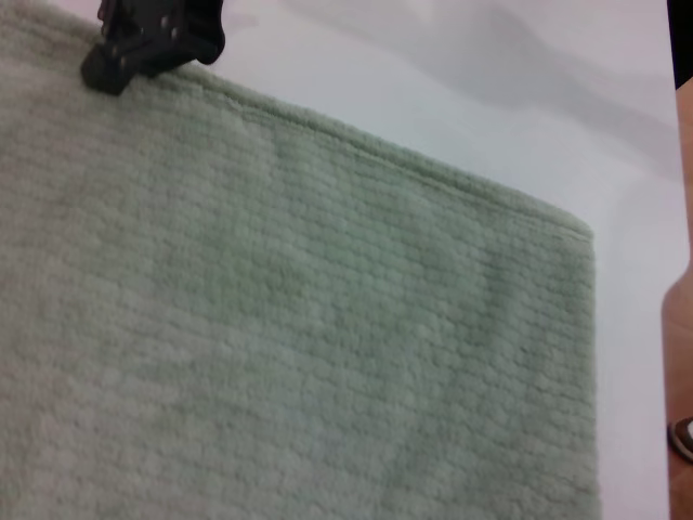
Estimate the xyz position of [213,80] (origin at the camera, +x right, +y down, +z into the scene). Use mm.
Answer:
(-70, -102, 372)

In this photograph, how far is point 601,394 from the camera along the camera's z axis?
13.61 inches

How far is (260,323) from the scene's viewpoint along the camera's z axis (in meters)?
0.30

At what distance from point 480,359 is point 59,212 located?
210 millimetres

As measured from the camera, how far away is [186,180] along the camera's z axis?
1.094 ft

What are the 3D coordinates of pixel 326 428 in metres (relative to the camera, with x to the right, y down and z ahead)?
(-0.006, 0.072, 0.285)

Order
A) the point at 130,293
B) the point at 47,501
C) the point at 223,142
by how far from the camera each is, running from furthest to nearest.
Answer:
the point at 223,142, the point at 130,293, the point at 47,501

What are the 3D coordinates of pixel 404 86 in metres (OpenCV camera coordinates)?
(0.043, -0.117, 0.438)

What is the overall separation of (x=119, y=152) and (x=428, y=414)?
19.7cm

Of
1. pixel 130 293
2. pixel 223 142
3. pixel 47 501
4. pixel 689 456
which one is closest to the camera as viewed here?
pixel 47 501

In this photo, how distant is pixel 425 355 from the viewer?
1.042ft

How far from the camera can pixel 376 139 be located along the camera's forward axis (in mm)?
384

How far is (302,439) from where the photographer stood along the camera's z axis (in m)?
0.28

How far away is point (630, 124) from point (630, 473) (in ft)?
0.91

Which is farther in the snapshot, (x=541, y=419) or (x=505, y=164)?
(x=505, y=164)

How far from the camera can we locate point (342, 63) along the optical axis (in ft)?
1.42

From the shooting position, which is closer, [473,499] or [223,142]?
[473,499]

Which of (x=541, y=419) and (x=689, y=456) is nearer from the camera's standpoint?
(x=541, y=419)

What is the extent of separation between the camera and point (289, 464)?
27.2cm

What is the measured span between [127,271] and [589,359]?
23.6cm

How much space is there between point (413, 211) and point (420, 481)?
5.74 inches

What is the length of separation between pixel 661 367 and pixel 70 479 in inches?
11.98

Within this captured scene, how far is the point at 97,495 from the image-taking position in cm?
24.5
